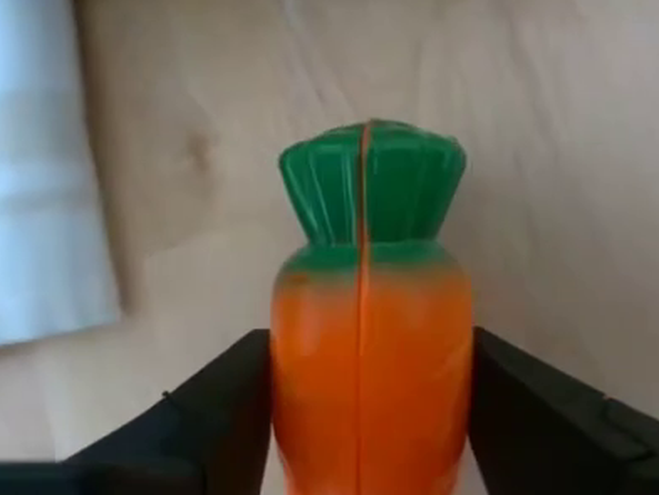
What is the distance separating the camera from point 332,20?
5.32 inches

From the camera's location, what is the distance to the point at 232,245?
0.144 meters

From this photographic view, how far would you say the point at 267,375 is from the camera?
3.46 inches

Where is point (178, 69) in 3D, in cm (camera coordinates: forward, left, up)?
(15.1, 4.3, 5.0)

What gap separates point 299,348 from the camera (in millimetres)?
87

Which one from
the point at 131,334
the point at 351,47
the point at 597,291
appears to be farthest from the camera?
the point at 131,334

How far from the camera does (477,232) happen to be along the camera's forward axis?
122 millimetres

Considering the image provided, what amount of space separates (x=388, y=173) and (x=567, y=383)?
4.3cm

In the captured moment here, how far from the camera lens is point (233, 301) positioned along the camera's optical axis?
143 millimetres

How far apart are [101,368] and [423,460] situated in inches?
4.38

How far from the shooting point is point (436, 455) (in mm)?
86

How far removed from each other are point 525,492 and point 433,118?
0.081m

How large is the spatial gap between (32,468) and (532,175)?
0.360 feet

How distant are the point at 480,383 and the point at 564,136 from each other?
5.8 cm

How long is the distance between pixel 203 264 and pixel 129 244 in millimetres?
26

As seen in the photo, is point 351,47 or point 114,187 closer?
point 351,47

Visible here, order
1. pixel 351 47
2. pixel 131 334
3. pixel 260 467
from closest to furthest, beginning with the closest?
1. pixel 260 467
2. pixel 351 47
3. pixel 131 334

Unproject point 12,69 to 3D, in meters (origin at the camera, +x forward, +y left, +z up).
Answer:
(0.142, 0.086, 0.048)

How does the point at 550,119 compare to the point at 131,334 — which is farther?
the point at 131,334

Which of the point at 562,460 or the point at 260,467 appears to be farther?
the point at 260,467

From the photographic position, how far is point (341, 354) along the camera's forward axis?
0.275 feet

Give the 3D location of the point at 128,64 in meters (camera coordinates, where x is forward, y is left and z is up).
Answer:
(0.157, 0.059, 0.054)

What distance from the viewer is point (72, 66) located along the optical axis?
144 millimetres
